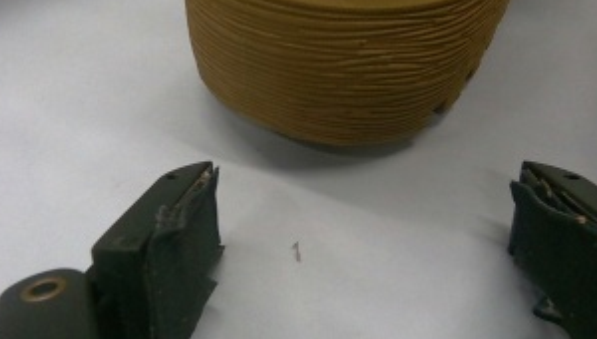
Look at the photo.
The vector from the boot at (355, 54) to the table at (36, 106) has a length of 11 centimetres.
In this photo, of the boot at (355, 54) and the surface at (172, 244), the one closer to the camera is the surface at (172, 244).
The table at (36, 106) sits 14 centimetres from the camera.
